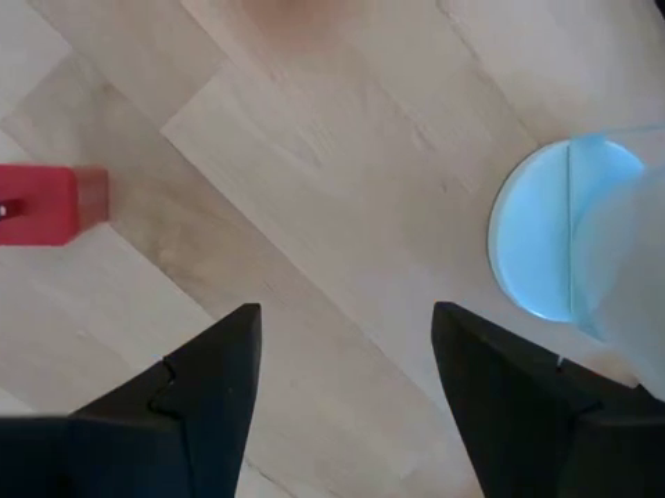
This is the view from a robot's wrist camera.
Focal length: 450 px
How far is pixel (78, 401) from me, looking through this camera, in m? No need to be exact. ~0.22 m
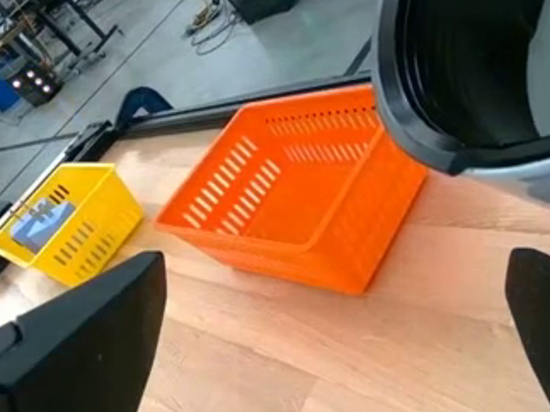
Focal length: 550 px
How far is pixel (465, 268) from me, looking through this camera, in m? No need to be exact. ~0.25 m
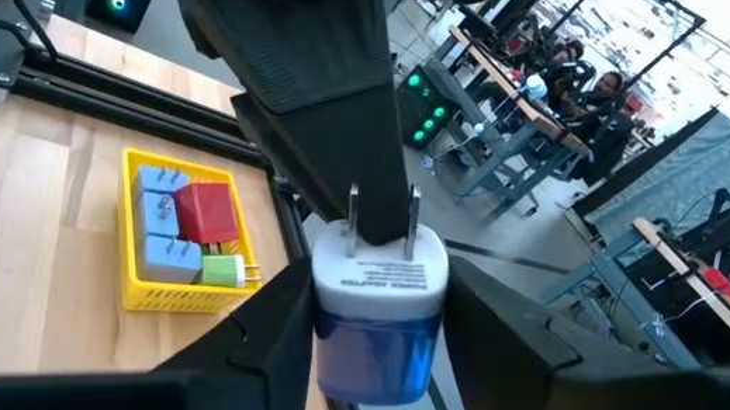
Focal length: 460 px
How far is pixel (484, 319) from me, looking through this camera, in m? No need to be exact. ~0.08 m
